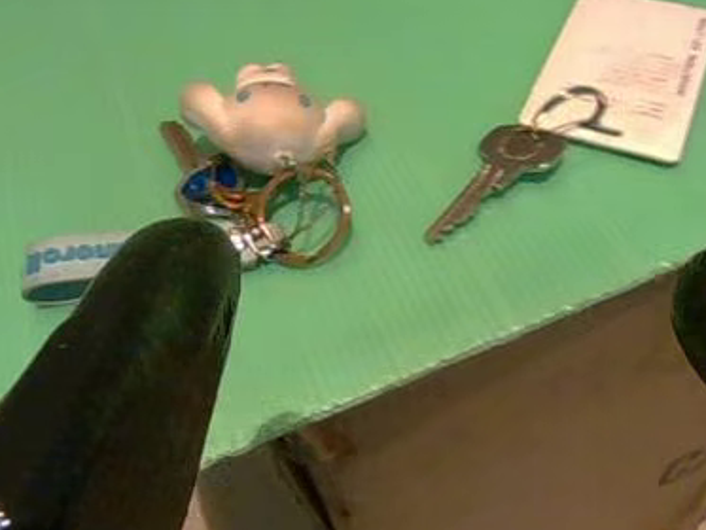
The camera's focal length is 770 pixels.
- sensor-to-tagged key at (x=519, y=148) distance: 9 in
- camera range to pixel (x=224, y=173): 10 in
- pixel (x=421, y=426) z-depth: 9 in
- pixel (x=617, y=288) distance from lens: 8 in
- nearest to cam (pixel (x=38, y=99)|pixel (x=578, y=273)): pixel (x=578, y=273)
